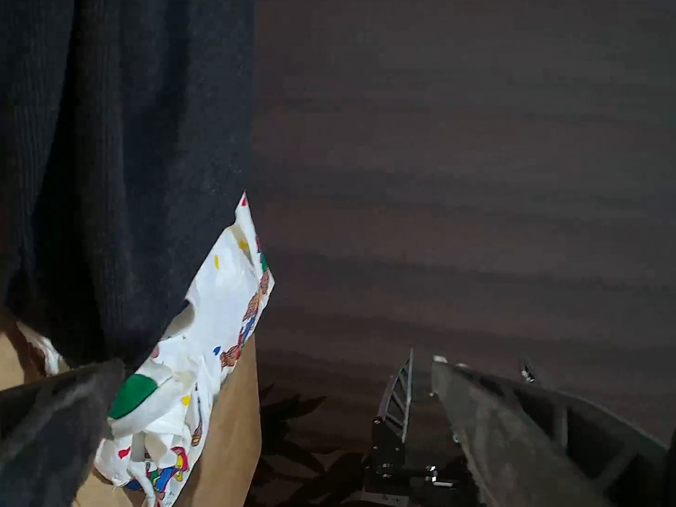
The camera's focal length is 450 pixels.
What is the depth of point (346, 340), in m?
1.263
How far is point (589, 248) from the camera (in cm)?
97.6
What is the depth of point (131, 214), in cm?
14.3
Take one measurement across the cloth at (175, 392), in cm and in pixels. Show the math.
Physical span ≈ 21.8 cm
Endpoints: (126, 485), (257, 238)
Span in pixels = √((257 - 126)² + (485 - 238)²) = 280 px
